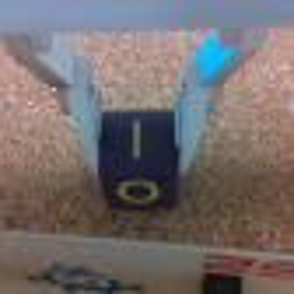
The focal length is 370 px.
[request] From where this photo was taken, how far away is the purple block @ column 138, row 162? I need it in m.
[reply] About 0.176 meters.
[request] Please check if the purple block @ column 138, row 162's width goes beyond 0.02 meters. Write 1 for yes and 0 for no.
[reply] 1
